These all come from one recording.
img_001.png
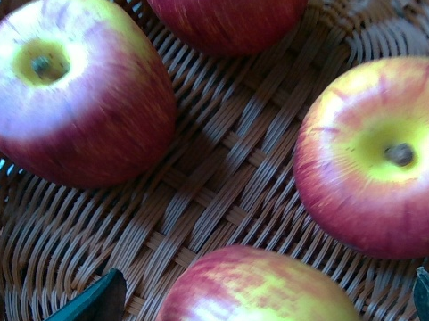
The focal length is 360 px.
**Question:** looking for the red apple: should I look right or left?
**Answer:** right

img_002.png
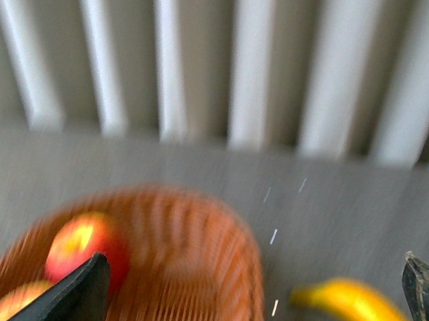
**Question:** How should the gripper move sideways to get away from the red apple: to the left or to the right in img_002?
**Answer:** right

